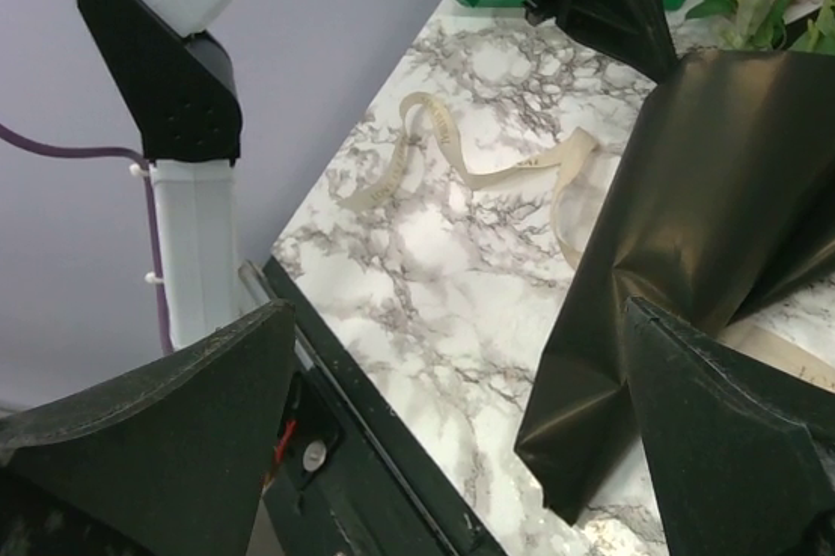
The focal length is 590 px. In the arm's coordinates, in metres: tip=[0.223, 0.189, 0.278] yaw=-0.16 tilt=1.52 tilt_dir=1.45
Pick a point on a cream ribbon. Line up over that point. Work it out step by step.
Cream ribbon: pixel (763, 345)
Where the gripper would land: (763, 497)
Gap right in the image ≈ 0.023 m
Gap up in the image ≈ 0.082 m
Image right, in the arm's axes = (cos(yaw), sin(yaw)) = (cos(-0.16), sin(-0.16)) = (0.987, -0.159)
Image up, in the arm's axes = (-sin(yaw), cos(yaw)) = (0.159, 0.987)
Move = gap right × image right + gap up × image up = 0.023 × (0.987, -0.159) + 0.082 × (0.159, 0.987) = (0.036, 0.077) m
New position = tip + move = (0.223, 0.189) + (0.036, 0.077) = (0.259, 0.266) m
Distance to move = √(0.036² + 0.077²) = 0.085 m
Lined up before moving (within 0.02 m)? 0.085 ≥ 0.02, so no
